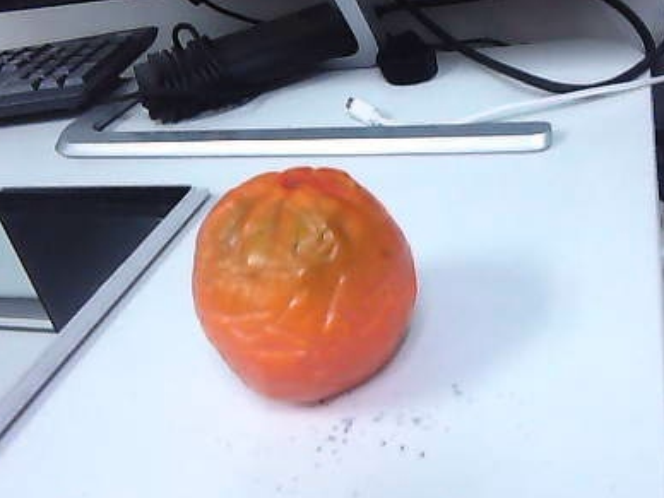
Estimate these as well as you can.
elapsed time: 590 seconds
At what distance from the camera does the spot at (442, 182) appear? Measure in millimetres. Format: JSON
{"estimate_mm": 374}
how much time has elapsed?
590 seconds
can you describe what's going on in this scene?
a wrinkled, round tomato-like fruit sits in the middle of a desk, with some dark specks scattered in front of it. behind it there's a silvery bar, part of a keyboard, a dark cylindrical object and some cables. a flat framed object with a dark panel pokes in from the left.
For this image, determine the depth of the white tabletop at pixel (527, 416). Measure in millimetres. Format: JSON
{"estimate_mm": 239}
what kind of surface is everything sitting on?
a white desk or tabletop
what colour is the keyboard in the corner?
black
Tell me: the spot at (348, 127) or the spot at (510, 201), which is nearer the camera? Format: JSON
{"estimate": "spot at (510, 201)"}
